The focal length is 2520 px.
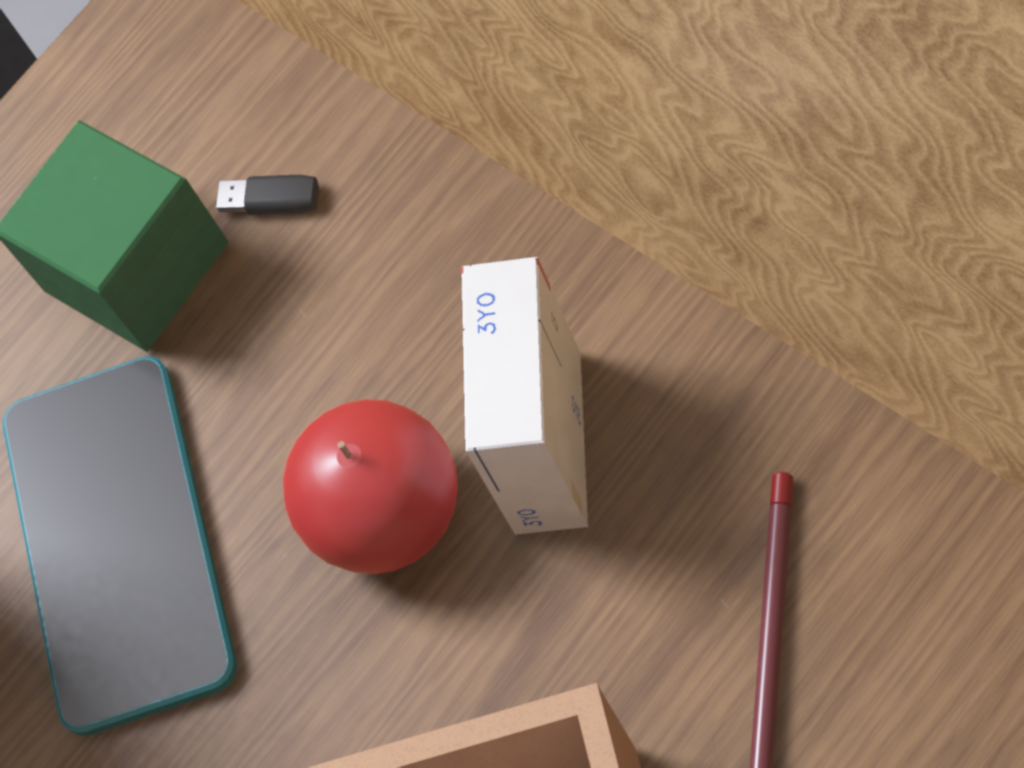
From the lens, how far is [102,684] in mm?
921

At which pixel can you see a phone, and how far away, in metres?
(117, 547), 0.943 metres

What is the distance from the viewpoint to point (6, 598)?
953 millimetres

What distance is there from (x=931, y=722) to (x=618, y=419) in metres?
0.16

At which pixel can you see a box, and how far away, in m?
(523, 396), 0.852 m

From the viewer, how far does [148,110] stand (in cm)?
103.2

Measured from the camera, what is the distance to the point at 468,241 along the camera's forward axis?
975mm

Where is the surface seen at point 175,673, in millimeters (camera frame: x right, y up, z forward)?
(-122, -105, 917)

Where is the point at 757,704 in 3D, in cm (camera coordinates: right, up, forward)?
(8.4, -11.0, 86.7)

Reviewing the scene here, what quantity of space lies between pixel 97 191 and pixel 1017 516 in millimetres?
361

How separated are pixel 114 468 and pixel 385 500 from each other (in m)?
0.13

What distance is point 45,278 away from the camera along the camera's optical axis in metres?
0.98

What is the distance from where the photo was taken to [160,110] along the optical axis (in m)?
1.03

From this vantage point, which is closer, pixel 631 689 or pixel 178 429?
pixel 631 689

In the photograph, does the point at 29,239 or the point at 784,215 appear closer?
the point at 784,215

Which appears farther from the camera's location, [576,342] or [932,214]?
[576,342]

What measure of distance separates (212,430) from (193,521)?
1.62 inches

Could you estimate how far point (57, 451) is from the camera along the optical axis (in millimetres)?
965

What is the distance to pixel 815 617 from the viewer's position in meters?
0.88
